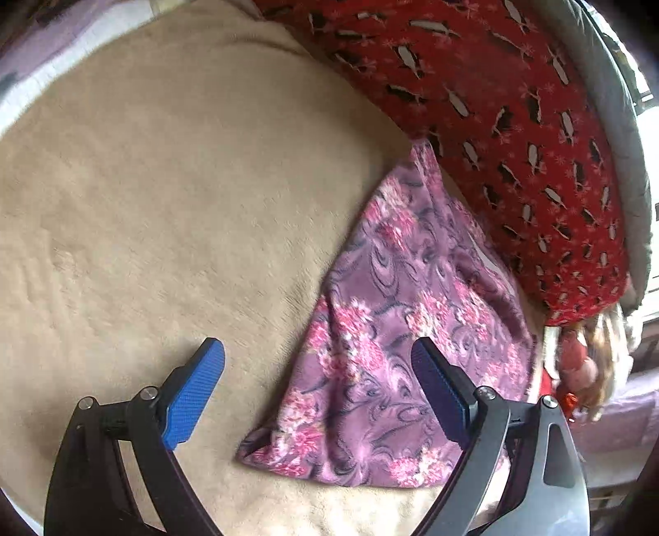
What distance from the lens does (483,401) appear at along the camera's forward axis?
6.2 cm

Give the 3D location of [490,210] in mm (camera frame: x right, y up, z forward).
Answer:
(248, 88, 327)

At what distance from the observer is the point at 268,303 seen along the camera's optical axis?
0.127 meters

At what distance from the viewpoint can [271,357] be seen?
0.121m

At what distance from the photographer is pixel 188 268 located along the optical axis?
107 millimetres

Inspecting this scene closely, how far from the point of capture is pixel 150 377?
0.283ft

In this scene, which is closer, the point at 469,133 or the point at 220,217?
the point at 220,217

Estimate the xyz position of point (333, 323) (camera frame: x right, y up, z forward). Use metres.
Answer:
(0.002, -0.029, 0.134)

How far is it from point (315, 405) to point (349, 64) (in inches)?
12.88

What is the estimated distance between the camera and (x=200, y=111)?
0.118 meters

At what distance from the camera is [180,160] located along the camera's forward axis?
0.359ft

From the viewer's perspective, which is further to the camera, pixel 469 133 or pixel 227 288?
pixel 469 133

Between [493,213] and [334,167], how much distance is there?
29.5 centimetres

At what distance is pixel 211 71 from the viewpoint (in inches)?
4.87

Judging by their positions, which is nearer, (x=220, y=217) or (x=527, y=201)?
(x=220, y=217)

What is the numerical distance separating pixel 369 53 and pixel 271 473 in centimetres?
37.7

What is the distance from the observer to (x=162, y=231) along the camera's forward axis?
0.101 m

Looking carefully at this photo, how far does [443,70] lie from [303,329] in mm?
293

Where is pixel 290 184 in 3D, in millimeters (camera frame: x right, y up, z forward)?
(-23, 51, 148)

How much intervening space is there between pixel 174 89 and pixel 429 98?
262mm

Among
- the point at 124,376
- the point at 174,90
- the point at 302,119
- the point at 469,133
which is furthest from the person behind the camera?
the point at 469,133

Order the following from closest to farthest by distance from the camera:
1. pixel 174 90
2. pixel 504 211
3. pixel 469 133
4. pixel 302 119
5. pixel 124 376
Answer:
pixel 124 376 < pixel 174 90 < pixel 302 119 < pixel 469 133 < pixel 504 211

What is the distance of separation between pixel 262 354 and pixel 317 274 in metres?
0.054
